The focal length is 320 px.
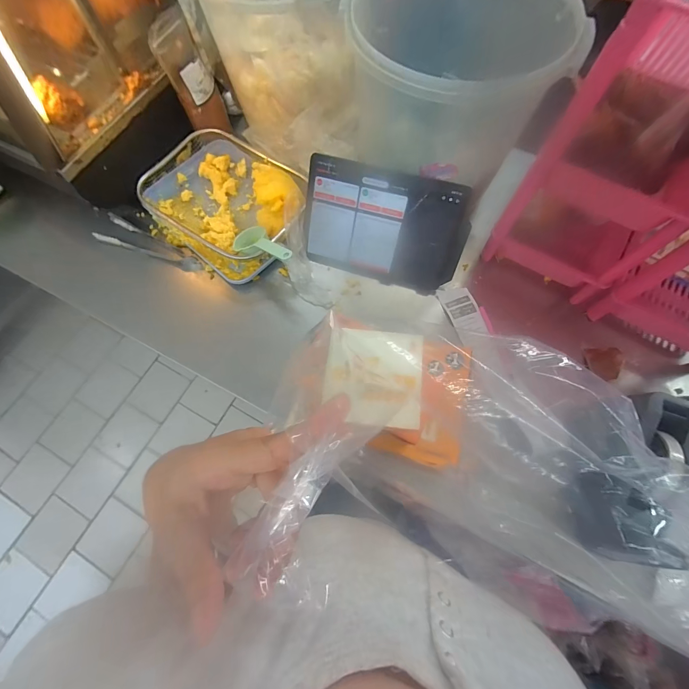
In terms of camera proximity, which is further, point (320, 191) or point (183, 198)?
point (183, 198)

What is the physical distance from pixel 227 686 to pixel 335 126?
69.7 cm

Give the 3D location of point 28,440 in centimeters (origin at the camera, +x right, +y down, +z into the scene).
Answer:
(-121.8, 37.1, 125.0)

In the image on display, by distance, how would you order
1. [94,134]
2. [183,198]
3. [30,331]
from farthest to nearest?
[30,331] > [183,198] > [94,134]

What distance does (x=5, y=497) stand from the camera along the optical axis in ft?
3.815

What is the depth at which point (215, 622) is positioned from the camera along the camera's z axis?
0.165 meters

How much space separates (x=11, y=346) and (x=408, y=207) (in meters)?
1.698

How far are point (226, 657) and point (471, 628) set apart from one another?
142 mm

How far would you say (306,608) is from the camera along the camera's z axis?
7.10 inches

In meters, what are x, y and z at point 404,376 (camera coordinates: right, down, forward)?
(0.067, 0.036, 0.361)

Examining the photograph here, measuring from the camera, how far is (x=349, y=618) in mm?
180

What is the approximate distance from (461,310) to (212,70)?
631mm

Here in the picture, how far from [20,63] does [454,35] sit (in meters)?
0.636

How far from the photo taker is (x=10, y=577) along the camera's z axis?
1096mm

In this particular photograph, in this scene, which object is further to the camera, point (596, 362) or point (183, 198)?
point (183, 198)

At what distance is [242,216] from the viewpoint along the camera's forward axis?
0.617m

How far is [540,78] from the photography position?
1.284 ft

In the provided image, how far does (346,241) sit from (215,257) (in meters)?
0.235

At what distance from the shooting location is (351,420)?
368 millimetres

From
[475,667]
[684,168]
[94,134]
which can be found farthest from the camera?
[94,134]

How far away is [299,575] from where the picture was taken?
0.648 ft

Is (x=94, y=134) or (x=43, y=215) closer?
(x=94, y=134)

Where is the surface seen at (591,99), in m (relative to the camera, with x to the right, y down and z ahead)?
(0.253, -0.250, 0.331)
